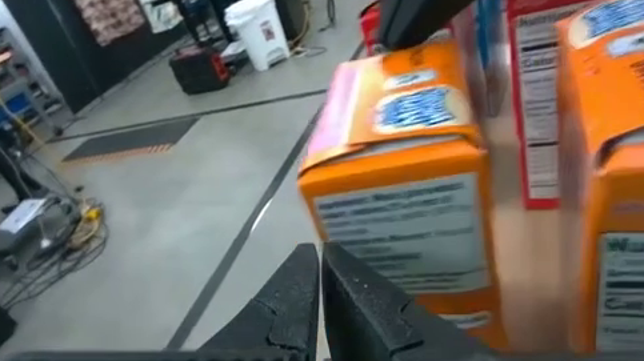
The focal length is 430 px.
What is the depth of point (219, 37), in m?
4.183
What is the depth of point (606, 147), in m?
0.073
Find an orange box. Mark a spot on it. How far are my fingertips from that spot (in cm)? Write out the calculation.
Where the fingertips would meet: at (319, 261), depth ≈ 11.0 cm
Orange box: at (392, 183), depth ≈ 9.1 cm
Ahead = object depth - fingertip depth = 9.1 - 11.0 = -1.9 cm
Right of the fingertips ≈ 1.4 cm
Down from the fingertips ≈ -2.0 cm
Total distance = √(ahead² + right² + down²) = √((-1.9)² + 1.4² + (-2.0)²) = 3.1 cm
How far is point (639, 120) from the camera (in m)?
0.071
